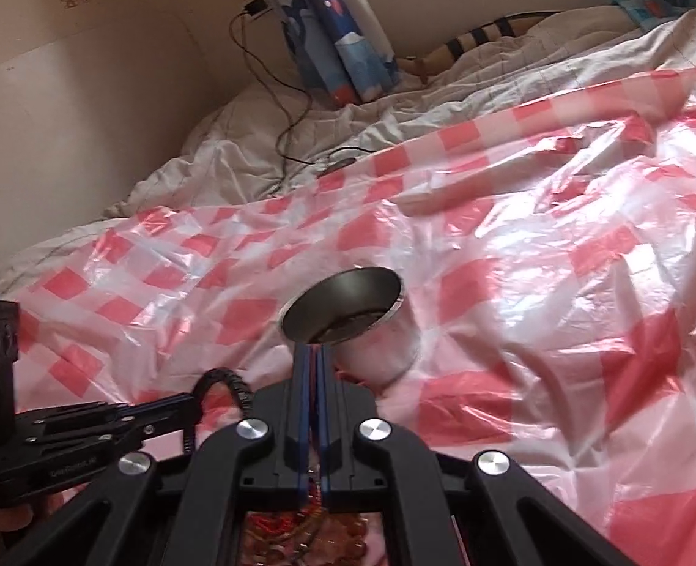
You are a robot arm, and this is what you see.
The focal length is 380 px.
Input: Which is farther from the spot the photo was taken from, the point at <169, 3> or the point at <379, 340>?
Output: The point at <169, 3>.
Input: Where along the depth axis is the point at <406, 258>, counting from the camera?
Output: About 36.4 cm.
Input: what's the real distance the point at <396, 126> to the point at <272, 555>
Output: About 72.6 cm.
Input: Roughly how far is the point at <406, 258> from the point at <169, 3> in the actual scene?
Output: About 131.4 cm.
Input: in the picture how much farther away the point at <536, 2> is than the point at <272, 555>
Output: About 52.0 cm.
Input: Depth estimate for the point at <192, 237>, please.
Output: About 61.7 cm.
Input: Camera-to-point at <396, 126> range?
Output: About 70.7 cm.
